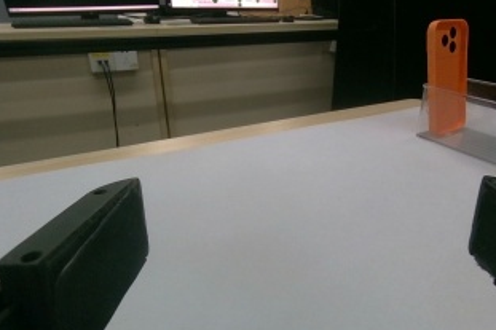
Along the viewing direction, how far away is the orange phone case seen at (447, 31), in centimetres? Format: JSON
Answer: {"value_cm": 45.5}
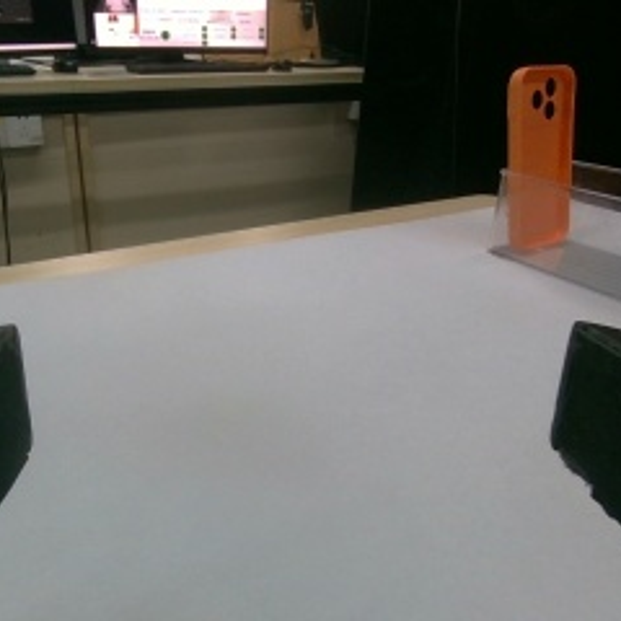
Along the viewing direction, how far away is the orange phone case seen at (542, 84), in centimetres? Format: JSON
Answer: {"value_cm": 45.8}
